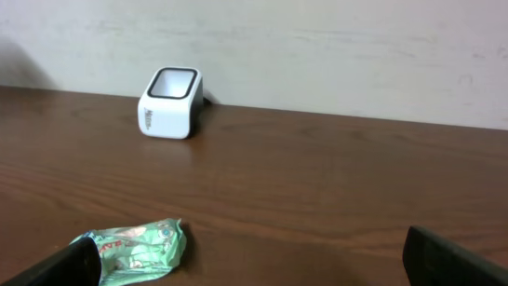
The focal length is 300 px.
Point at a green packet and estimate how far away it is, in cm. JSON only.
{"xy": [140, 250], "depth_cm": 25.6}
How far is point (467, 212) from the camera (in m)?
0.364
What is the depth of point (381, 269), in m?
0.291
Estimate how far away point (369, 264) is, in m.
0.296
